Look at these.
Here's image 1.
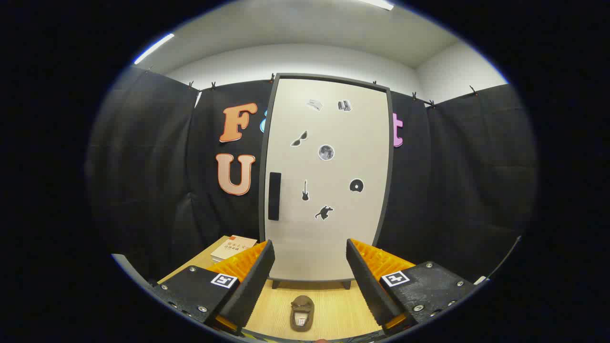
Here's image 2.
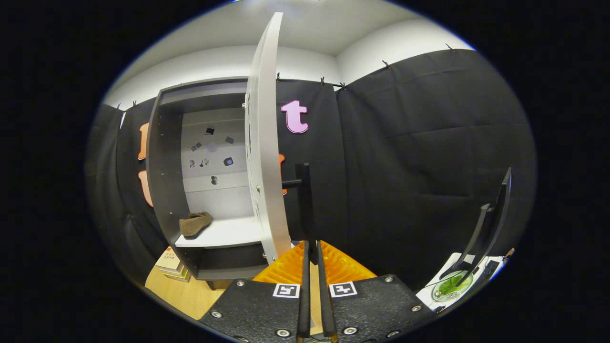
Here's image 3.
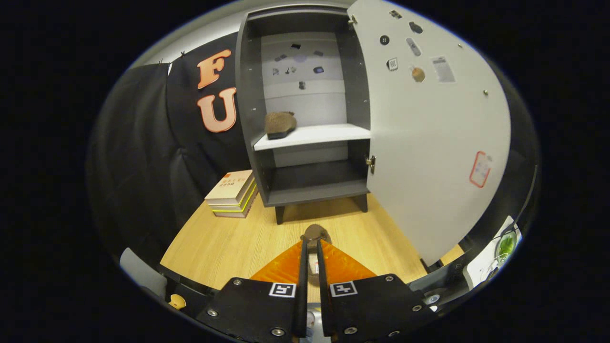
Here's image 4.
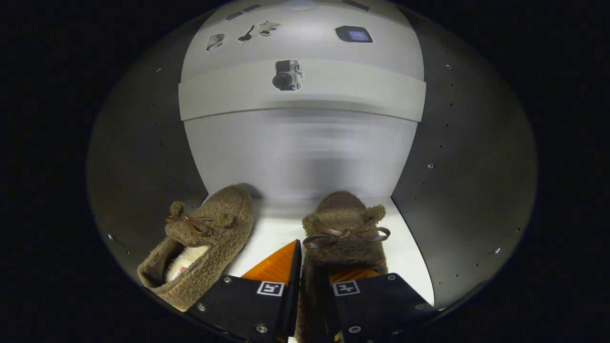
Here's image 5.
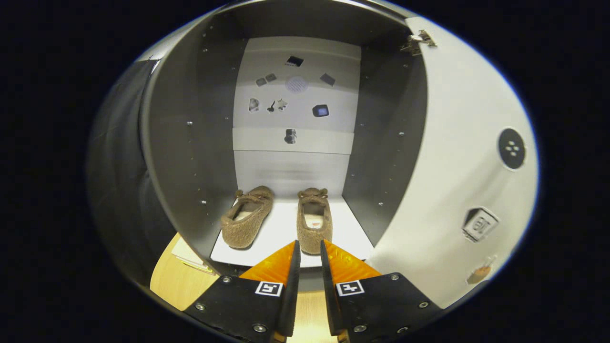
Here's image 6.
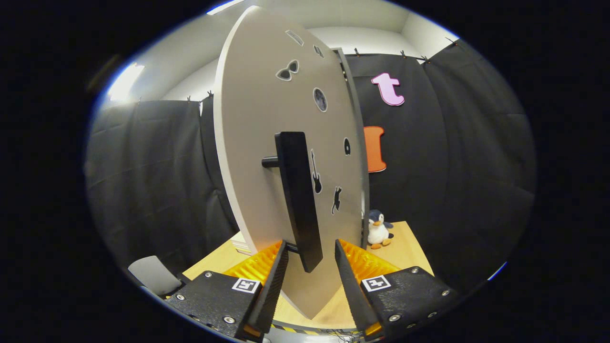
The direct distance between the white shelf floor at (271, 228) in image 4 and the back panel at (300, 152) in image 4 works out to 12.1 cm.
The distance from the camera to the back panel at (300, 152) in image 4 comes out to 19.7 cm.
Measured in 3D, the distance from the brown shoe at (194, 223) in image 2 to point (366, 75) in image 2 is 134.9 cm.
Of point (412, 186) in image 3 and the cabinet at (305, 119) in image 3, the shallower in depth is point (412, 186) in image 3.
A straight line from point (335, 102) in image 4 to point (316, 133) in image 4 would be 4.9 cm long.
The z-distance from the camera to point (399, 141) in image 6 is 78.0 cm.
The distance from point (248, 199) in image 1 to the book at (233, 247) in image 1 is 42.6 cm.
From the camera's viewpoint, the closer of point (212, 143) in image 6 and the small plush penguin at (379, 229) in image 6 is the small plush penguin at (379, 229) in image 6.
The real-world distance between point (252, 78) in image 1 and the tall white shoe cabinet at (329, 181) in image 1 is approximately 122.1 cm.
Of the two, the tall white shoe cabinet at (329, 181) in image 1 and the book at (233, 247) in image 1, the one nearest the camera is the tall white shoe cabinet.
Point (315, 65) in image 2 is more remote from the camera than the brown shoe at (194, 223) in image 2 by 68.9 cm.
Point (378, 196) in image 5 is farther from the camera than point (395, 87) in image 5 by 8.5 cm.
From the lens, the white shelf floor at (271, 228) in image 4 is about 19.4 cm away.
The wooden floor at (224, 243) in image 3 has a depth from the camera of 42.8 cm.
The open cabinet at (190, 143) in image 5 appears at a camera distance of 19.1 cm.
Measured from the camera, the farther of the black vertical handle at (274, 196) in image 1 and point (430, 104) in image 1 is point (430, 104) in image 1.
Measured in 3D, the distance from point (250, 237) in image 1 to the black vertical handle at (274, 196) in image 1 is 81.2 cm.
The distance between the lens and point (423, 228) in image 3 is 21.7 cm.
